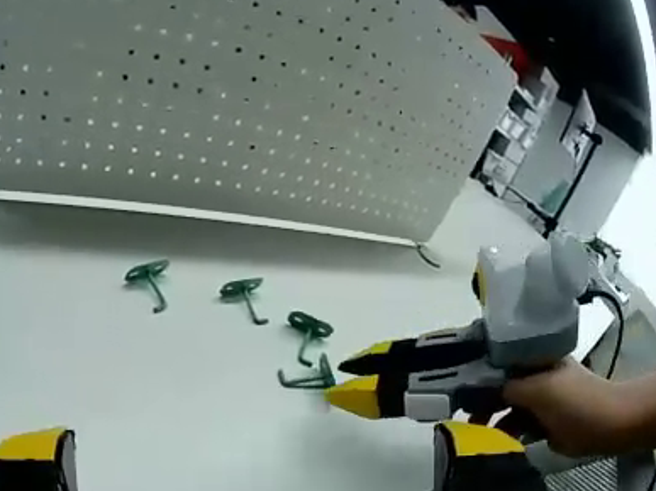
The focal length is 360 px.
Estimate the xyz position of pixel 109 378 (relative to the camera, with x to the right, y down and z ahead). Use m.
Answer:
(-0.149, 0.093, 0.203)

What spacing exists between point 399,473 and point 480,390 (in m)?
0.112

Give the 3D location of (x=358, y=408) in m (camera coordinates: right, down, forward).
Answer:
(0.027, 0.119, 0.247)

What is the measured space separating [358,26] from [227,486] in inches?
17.59

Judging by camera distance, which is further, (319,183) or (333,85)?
(319,183)

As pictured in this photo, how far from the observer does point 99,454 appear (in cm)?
15.7

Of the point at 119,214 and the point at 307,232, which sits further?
the point at 307,232

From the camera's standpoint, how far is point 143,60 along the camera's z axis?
27.6cm

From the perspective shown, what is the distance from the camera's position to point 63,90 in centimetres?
25.1

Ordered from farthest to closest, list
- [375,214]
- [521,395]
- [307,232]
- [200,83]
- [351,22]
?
1. [375,214]
2. [307,232]
3. [351,22]
4. [200,83]
5. [521,395]

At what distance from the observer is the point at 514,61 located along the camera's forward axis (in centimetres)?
363.7

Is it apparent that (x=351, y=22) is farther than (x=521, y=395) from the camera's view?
Yes

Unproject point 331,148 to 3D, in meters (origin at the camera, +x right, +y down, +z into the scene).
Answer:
(0.007, -0.123, 0.447)

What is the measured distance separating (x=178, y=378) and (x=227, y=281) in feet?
0.416

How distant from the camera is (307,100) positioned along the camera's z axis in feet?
1.271

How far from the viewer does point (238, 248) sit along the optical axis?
403 millimetres

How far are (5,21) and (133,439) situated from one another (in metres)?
0.374

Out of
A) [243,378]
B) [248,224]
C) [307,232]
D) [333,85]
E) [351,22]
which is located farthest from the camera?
[307,232]

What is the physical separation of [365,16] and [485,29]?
422.0cm

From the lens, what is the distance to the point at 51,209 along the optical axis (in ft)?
0.991

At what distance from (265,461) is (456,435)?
16.8 centimetres

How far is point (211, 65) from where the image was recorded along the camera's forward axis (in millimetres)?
312

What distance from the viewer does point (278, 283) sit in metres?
0.383
